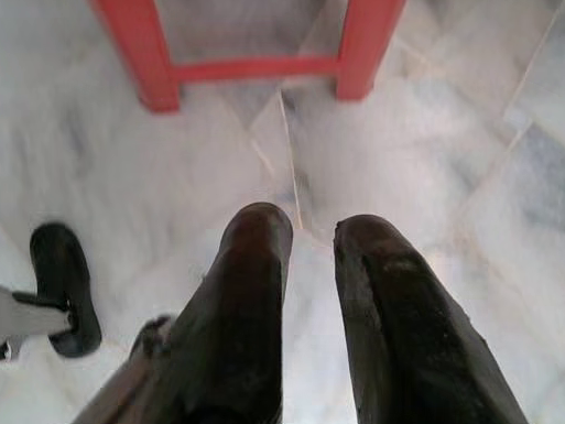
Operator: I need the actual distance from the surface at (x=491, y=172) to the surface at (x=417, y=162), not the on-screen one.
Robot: about 11.3 cm
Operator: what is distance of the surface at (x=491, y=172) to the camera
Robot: about 66.2 cm
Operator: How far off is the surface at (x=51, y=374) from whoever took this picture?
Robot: about 63.0 cm
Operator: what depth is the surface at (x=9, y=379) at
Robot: about 62.8 cm
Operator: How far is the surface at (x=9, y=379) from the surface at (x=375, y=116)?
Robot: about 64.7 cm
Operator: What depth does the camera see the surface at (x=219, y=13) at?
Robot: about 63.2 cm
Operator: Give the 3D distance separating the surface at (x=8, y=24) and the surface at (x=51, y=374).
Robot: about 50.5 cm
